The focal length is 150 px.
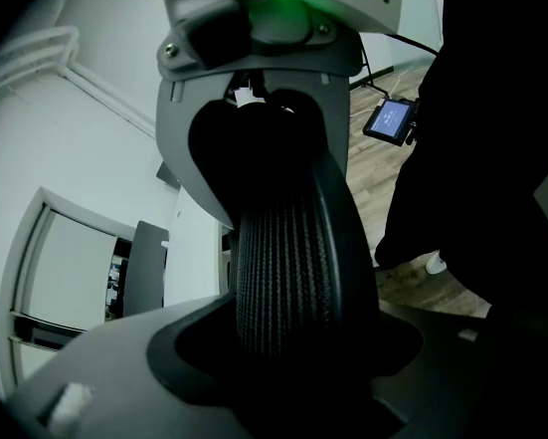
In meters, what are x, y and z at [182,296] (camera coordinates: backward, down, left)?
(-0.703, 0.410, 0.502)

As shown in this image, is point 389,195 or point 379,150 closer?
point 389,195

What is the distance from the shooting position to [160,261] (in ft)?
2.97

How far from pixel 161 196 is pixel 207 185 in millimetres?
1471

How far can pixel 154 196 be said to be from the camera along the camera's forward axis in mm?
1132

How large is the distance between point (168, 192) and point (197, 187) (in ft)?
5.01

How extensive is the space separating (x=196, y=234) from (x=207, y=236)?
125 millimetres

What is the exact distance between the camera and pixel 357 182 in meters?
1.12

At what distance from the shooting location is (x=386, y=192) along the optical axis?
94.9 cm

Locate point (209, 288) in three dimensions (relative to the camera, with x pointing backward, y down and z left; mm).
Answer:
(-602, 298, 286)

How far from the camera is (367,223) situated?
0.98 metres

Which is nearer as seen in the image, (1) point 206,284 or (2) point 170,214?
(1) point 206,284

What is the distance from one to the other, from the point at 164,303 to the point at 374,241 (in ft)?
4.85

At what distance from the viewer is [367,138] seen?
1181 millimetres

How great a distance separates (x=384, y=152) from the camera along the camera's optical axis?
1044mm

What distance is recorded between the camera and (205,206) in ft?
0.36

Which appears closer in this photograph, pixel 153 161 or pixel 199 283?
pixel 199 283

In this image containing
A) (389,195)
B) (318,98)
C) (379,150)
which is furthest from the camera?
(379,150)

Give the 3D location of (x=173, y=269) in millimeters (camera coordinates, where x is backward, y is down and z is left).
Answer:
(-851, 313, 647)

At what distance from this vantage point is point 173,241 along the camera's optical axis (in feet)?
3.23

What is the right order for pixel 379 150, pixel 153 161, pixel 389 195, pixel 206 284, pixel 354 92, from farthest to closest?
1. pixel 354 92
2. pixel 153 161
3. pixel 379 150
4. pixel 389 195
5. pixel 206 284

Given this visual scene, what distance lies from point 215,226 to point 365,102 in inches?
81.44

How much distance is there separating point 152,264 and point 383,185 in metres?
1.76
